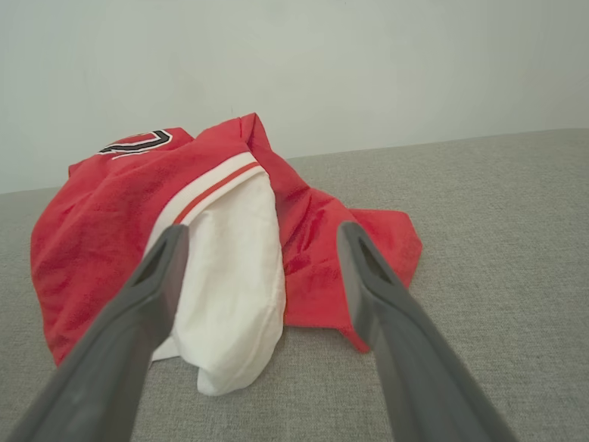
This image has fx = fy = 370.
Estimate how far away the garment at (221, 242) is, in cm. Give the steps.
True span ≈ 14.8 cm
Edges: (198, 137), (253, 380)
Apparent span = √((253 - 198)² + (380 - 137)²) = 249 px
Distance = focal length × true span / apparent span = 370 × 14.8 / 249 = 22.0 cm
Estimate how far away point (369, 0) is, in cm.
52.2
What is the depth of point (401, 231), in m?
0.250
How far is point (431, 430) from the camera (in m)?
0.060
